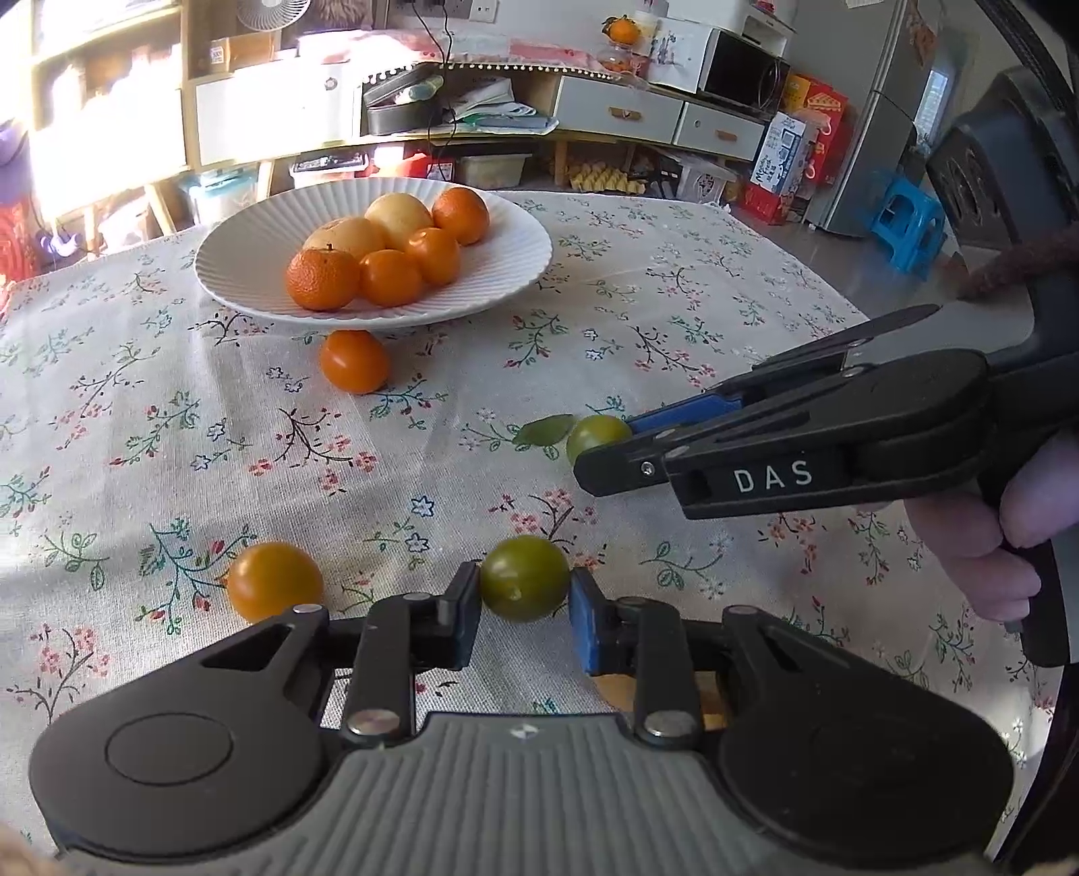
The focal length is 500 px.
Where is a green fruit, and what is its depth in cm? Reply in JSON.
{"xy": [526, 573], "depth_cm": 14.3}
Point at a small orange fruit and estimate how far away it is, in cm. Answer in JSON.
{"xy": [320, 278], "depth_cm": 21.3}
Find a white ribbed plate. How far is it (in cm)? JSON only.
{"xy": [241, 259], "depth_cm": 24.7}
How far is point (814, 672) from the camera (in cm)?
6.6
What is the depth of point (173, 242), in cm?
29.7
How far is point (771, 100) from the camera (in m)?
1.328
